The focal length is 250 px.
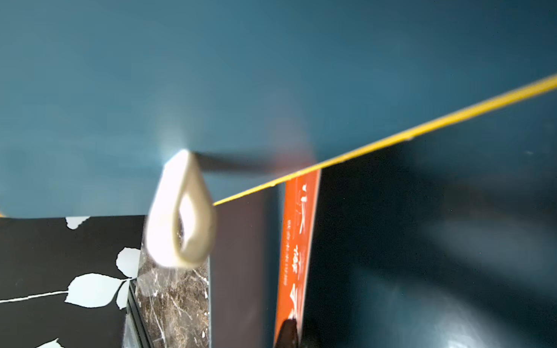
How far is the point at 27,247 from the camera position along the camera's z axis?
48.5cm

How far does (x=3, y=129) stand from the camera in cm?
5.3

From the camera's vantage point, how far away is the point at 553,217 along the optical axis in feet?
0.256

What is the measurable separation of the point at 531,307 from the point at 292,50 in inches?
4.51

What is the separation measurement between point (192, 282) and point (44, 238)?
0.366 meters

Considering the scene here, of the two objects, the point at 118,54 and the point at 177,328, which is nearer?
the point at 118,54

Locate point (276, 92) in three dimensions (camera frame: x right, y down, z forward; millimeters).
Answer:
(0, -13, 46)

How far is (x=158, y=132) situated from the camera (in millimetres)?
55

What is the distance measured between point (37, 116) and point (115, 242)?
61.4 centimetres

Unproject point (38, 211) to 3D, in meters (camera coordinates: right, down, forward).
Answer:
(-0.086, 0.013, 0.098)

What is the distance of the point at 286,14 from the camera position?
0.036 m

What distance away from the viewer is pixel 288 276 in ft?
0.339

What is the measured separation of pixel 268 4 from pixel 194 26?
1.1 cm

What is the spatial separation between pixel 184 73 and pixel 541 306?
0.414ft

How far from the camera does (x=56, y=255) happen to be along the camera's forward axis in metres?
0.512

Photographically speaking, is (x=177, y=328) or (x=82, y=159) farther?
(x=177, y=328)

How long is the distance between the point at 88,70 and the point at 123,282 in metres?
0.675

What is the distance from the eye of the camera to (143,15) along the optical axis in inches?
1.47

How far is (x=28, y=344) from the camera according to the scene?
0.511 meters

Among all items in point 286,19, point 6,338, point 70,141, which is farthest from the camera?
point 6,338

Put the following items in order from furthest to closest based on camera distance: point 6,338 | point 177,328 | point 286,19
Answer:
1. point 6,338
2. point 177,328
3. point 286,19

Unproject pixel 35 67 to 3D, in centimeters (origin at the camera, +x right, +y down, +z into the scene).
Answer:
(-3.7, -1.5, 4.3)

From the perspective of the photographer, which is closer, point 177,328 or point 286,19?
point 286,19
